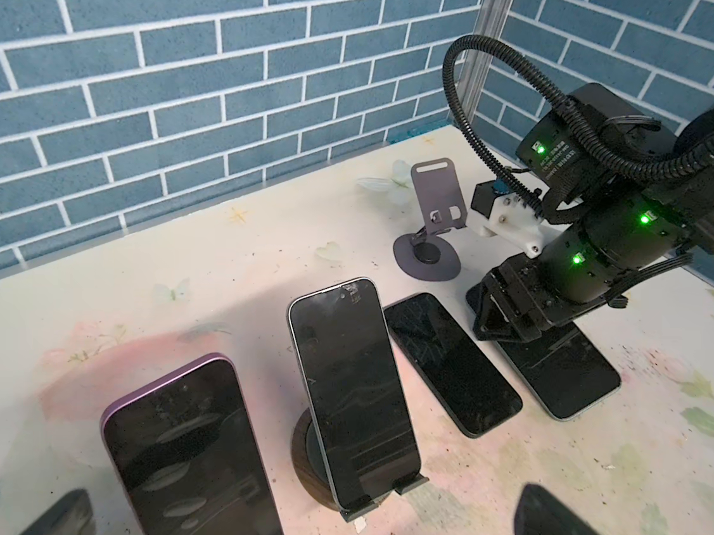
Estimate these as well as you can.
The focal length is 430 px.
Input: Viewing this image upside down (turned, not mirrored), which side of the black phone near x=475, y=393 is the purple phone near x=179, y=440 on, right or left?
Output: right
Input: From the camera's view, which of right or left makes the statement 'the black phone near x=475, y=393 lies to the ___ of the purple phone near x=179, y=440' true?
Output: right
